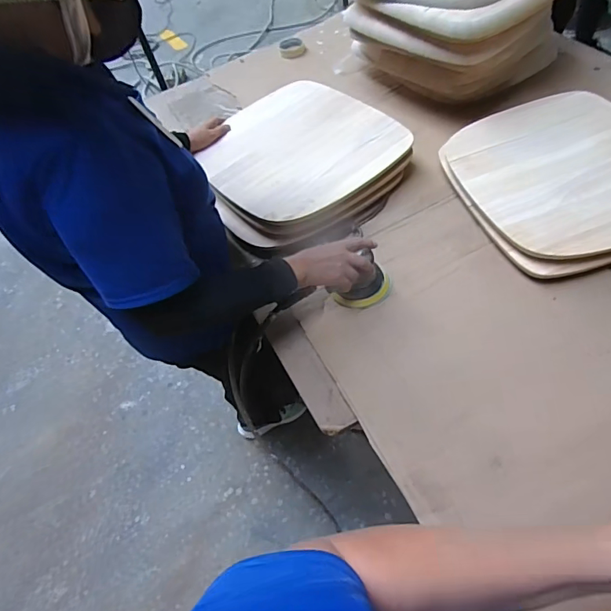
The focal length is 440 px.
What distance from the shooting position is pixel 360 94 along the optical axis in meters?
1.200

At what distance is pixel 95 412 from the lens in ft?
5.596

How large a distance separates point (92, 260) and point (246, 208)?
41.0cm

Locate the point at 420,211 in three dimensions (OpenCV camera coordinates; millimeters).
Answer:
(252, -204, 939)

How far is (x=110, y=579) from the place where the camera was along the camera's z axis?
1.410 meters

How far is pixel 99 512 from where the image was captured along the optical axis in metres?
1.510

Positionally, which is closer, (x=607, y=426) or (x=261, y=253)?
(x=607, y=426)

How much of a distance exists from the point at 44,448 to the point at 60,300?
0.660 m

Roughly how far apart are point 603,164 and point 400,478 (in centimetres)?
74.1

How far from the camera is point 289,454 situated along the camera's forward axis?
1.463 m

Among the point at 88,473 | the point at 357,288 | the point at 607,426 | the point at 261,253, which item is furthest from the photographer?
the point at 88,473

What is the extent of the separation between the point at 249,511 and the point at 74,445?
72.7 cm

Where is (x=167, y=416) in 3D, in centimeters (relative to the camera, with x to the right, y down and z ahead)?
(-49.7, 40.1, 163.4)

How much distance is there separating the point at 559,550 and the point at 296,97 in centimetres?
108.7

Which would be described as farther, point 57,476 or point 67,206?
point 57,476

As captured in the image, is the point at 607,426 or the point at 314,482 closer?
the point at 607,426

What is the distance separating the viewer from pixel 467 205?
89.0 centimetres

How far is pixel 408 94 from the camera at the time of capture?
120.3 cm

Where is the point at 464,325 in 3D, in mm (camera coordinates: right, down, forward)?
(280, 34, 753)

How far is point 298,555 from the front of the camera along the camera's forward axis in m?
0.319

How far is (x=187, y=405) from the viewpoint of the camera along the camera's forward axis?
5.416ft

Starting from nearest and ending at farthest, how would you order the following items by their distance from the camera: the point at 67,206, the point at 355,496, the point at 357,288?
the point at 67,206 < the point at 357,288 < the point at 355,496

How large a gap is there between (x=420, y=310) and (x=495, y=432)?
0.782 feet
